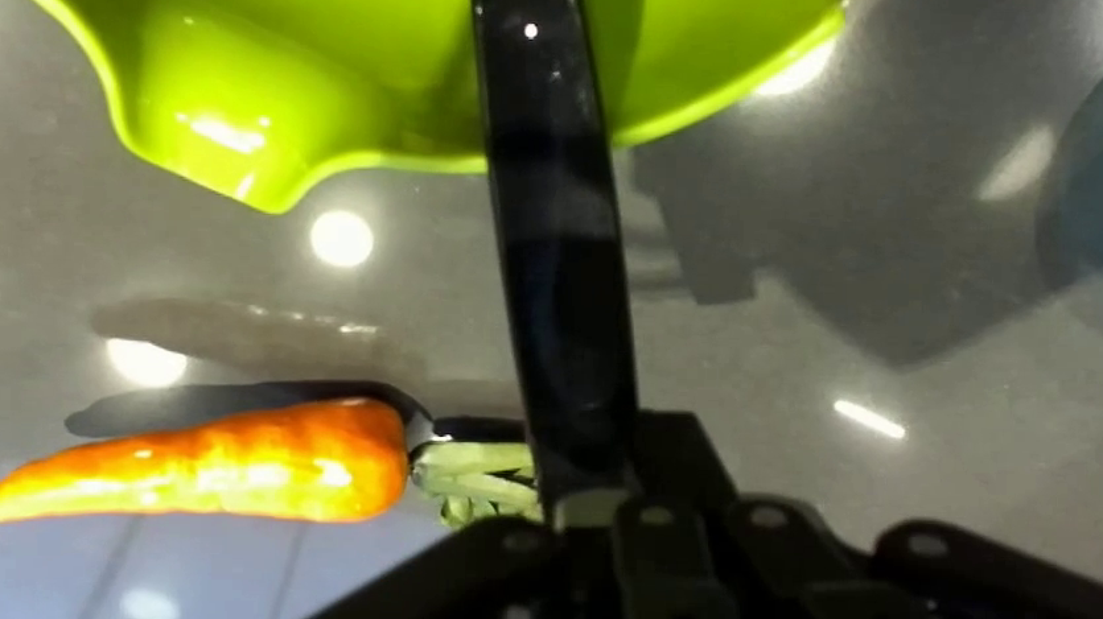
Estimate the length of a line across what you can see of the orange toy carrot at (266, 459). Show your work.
Physical size ≈ 11.7 cm
Opposite edges: (36, 461), (407, 459)
Size in the image = √((407 - 36)² + (461 - 459)²) = 371 px
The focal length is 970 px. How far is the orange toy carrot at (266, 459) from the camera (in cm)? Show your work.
Depth = focal length · physical size / size in the image = 970 · 11.7 / 371 = 30.6 cm
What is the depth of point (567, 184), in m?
0.148
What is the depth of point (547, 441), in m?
0.154
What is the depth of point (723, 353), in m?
0.310
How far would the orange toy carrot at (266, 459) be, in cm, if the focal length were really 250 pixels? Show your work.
Depth = focal length · physical size / size in the image = 250 · 11.7 / 371 = 7.9 cm
